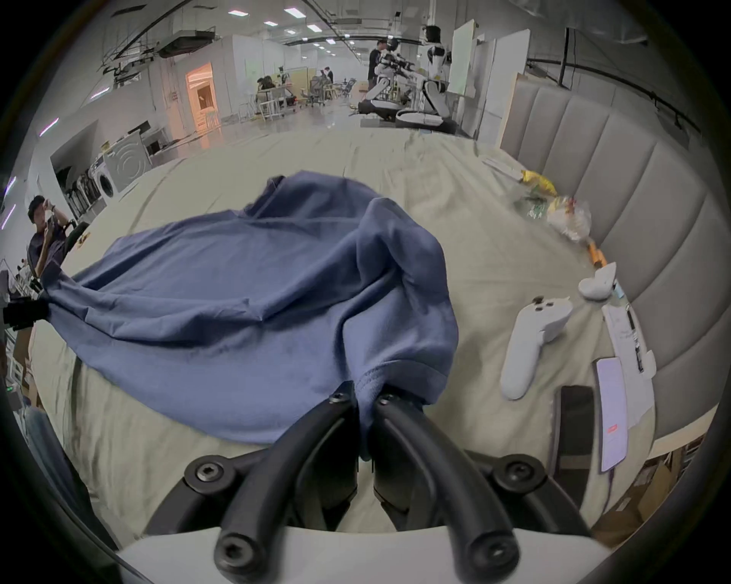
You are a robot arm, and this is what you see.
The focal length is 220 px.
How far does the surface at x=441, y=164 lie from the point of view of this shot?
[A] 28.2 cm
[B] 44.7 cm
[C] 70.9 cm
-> [B] 44.7 cm
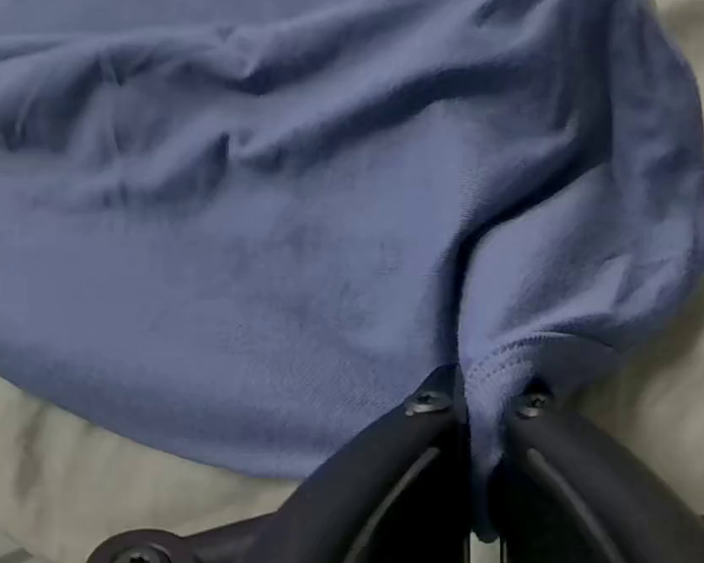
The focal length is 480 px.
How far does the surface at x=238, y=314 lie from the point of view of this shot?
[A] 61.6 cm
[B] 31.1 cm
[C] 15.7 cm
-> [C] 15.7 cm
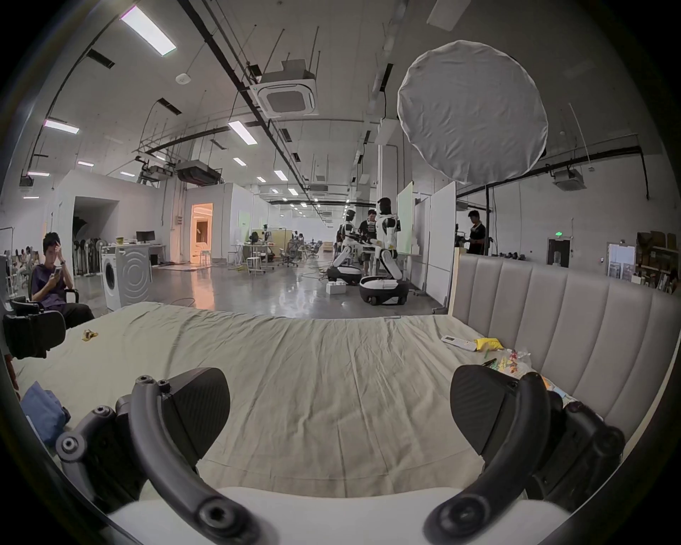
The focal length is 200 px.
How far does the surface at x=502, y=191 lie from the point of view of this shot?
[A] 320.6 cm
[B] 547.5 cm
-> [B] 547.5 cm
